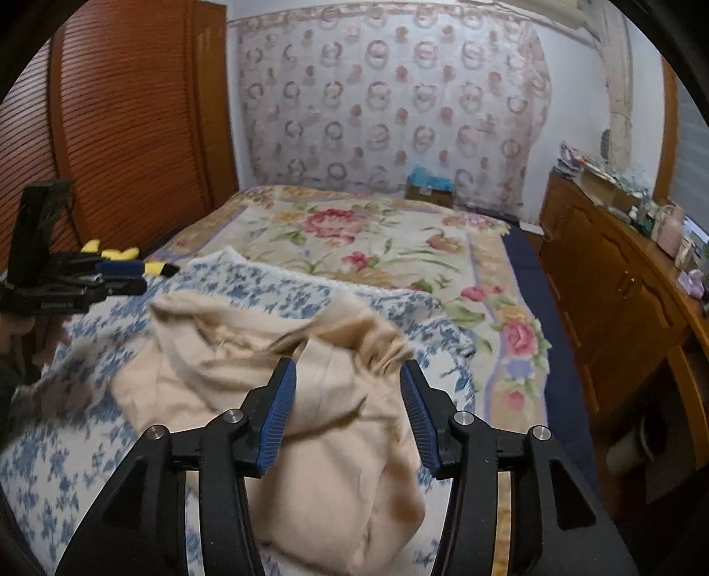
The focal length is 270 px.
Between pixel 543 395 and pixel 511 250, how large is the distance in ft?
2.178

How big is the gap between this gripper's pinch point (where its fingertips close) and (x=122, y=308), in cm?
37.4

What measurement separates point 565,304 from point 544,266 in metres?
0.456

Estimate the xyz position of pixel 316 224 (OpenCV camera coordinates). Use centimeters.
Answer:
(-12.8, -28.4, 108.9)

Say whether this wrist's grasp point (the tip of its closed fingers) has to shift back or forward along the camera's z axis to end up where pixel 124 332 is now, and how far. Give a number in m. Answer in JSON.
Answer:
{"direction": "forward", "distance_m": 0.135}

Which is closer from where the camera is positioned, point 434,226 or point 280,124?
point 434,226

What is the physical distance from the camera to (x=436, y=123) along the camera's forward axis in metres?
1.509

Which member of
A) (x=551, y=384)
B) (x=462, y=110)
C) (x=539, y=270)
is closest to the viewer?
(x=551, y=384)

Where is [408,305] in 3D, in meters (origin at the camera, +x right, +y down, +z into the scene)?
(0.134, 0.025, 0.590)

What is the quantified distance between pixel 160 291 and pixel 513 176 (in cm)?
202.1

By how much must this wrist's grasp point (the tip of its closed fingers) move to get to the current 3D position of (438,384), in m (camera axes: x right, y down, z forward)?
(0.081, 0.045, 0.097)

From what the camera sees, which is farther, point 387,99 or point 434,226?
point 387,99

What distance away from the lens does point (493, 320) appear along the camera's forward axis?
64.6 centimetres

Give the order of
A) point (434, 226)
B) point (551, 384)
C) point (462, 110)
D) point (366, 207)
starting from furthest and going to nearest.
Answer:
point (462, 110) → point (366, 207) → point (434, 226) → point (551, 384)

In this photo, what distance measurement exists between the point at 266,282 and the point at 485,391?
638mm

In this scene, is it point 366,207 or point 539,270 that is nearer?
point 539,270

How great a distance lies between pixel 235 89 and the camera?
1601 mm

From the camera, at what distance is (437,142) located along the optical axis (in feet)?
5.213

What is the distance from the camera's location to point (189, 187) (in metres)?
1.082

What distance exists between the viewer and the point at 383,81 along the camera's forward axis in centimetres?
140.9

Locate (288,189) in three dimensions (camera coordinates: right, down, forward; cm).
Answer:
(-31.3, -55.4, 135.8)

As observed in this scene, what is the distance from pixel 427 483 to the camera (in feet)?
0.519

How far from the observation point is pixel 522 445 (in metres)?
0.062

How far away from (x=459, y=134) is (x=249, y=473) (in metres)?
1.987

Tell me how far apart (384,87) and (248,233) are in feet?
4.523

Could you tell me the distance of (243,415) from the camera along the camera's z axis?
0.075 metres

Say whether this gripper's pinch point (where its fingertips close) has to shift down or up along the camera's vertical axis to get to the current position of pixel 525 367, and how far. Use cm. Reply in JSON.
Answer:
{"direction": "down", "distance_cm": 13.7}
